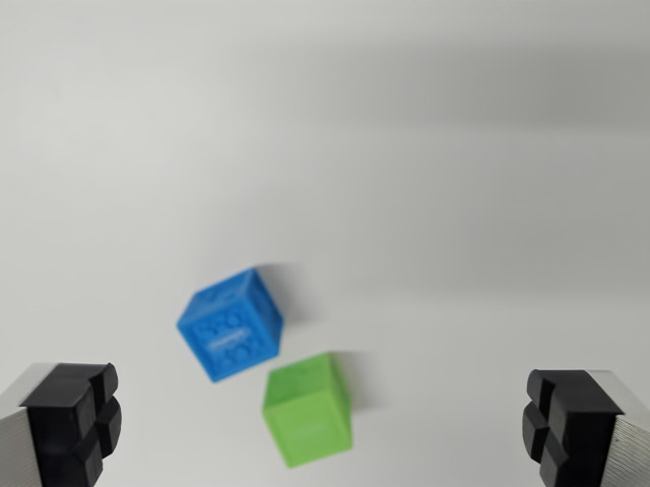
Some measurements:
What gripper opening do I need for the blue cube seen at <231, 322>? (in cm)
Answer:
The true width of the blue cube seen at <231, 322> is 6.9 centimetres.
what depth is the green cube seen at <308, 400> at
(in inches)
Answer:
From the lens, the green cube seen at <308, 400> is about 14.9 inches away.
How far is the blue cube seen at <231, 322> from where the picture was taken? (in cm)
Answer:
From the viewpoint of this photo, the blue cube seen at <231, 322> is 35.9 centimetres away.
